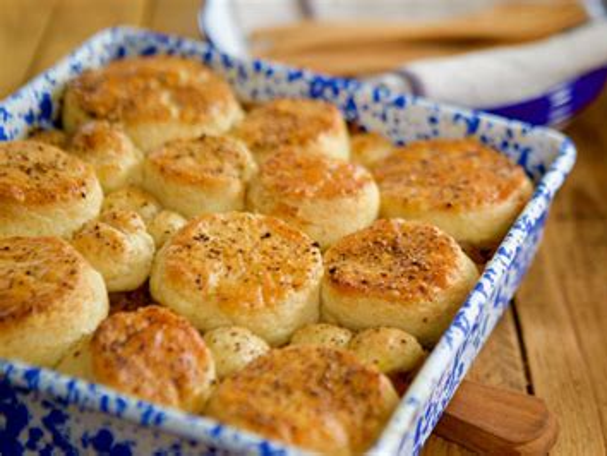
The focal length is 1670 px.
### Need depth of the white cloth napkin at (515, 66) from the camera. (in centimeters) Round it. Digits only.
94

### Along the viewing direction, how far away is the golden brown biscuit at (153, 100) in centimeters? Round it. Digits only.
82

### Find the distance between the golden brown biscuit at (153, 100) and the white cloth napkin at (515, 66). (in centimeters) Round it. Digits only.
22

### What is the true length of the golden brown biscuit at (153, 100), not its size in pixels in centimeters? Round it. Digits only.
9

